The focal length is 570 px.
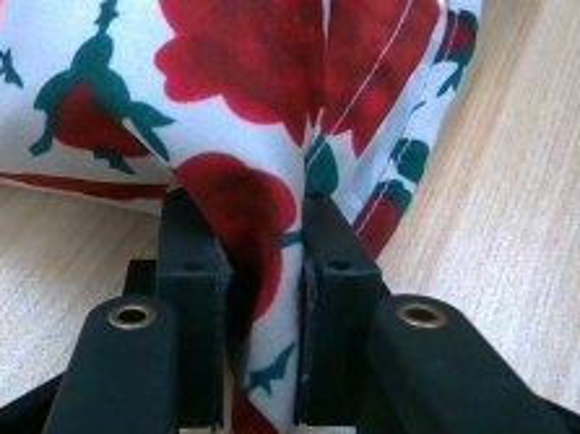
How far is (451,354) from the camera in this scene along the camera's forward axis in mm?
67

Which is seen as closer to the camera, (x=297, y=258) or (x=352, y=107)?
(x=297, y=258)

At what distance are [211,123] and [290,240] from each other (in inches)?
0.80

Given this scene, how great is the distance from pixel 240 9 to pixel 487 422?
0.063 meters

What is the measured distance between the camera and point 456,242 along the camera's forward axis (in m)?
0.122

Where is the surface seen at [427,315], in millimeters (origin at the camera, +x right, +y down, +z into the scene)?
(17, 13, 75)

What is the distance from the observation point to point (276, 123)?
0.084m

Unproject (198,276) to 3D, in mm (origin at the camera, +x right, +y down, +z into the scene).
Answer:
(-12, 8, 75)

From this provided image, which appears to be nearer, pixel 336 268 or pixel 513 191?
pixel 336 268

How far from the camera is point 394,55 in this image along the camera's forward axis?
4.51 inches

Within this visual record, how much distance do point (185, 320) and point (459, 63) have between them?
88 millimetres

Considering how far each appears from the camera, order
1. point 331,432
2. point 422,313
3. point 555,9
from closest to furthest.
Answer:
point 422,313
point 331,432
point 555,9

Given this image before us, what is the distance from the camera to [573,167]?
0.134 meters

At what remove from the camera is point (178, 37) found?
8.2 cm

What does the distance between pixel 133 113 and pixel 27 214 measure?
1.88 inches

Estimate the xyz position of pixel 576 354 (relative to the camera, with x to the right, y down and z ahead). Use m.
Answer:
(0.052, 0.025, 0.113)

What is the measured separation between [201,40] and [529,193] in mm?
81

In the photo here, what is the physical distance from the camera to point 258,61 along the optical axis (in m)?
0.084

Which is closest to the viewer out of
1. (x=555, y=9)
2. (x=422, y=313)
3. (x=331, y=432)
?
(x=422, y=313)

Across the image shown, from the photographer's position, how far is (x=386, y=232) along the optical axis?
0.109 metres

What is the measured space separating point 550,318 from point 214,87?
0.257 ft

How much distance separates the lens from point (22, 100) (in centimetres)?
8.7
